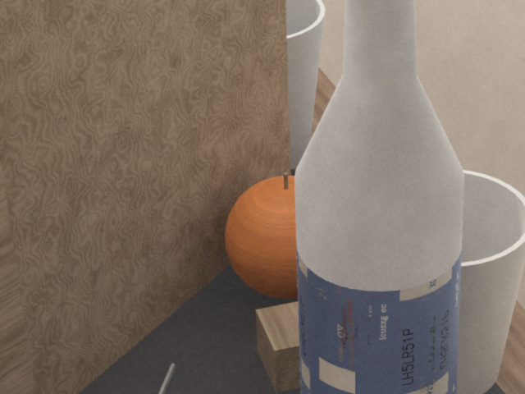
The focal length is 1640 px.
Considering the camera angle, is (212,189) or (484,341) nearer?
(484,341)

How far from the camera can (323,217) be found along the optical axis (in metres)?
0.71

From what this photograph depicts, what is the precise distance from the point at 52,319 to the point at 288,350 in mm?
128

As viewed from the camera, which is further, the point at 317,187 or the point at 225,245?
the point at 225,245

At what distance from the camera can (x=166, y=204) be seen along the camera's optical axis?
92.5 cm

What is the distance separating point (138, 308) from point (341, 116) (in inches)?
10.55

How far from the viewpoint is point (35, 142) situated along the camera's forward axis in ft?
2.66

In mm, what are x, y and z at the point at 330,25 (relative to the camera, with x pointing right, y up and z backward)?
(79, 201, -1916)

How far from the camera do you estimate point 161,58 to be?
0.88 m

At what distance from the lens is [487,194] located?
0.89 metres

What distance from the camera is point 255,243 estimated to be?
0.93 metres

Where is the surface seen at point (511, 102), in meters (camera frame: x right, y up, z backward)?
(0.227, 0.086, -1.498)

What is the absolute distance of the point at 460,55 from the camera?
5.192 feet

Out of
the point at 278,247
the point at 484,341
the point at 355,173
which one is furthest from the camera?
the point at 278,247

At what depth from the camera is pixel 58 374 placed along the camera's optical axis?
0.89m

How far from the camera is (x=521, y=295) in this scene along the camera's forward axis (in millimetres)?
1572

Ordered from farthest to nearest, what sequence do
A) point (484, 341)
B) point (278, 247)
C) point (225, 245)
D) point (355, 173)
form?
point (225, 245) → point (278, 247) → point (484, 341) → point (355, 173)

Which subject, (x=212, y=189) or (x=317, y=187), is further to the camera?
(x=212, y=189)

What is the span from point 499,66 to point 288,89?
547 mm

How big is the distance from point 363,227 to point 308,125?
0.38 meters

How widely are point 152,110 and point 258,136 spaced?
117 millimetres

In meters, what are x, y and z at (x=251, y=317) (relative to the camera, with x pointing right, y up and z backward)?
(-0.006, -0.070, -0.958)

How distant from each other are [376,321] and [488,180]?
18.1cm
